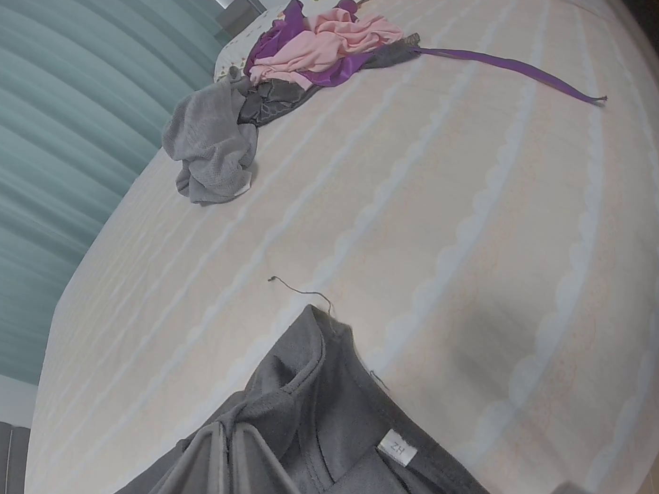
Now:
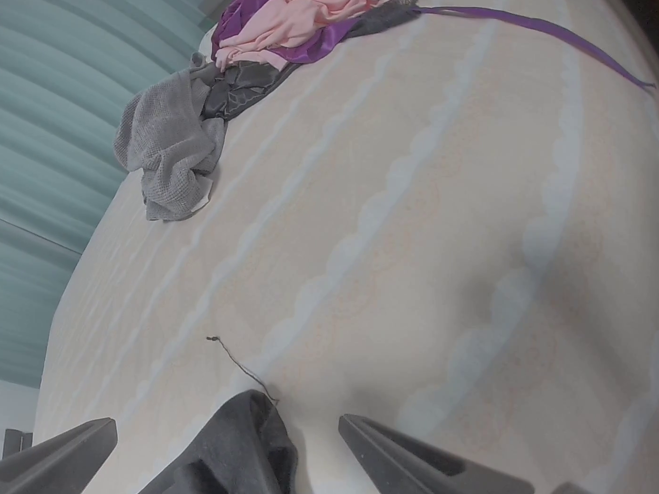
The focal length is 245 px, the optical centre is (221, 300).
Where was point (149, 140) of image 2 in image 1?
[202, 134]
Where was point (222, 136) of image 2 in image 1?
[255, 139]
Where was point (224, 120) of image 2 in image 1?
[256, 126]
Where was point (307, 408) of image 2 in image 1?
[351, 306]
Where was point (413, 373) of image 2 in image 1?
[416, 274]
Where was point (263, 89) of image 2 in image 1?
[291, 104]
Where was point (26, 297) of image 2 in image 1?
[26, 287]
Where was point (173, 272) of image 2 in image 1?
[221, 241]
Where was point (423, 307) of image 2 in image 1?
[417, 240]
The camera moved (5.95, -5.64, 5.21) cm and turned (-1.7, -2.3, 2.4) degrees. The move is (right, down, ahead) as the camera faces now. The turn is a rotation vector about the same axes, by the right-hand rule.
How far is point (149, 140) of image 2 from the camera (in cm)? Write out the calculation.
Match in image 1: (202, 134)
Lens distortion: too large to triangulate
Depth by eye ≈ 25.0 cm
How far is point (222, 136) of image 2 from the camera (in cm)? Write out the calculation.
Match in image 1: (255, 139)
Lens distortion: too large to triangulate
Depth by eye ≈ 30.5 cm
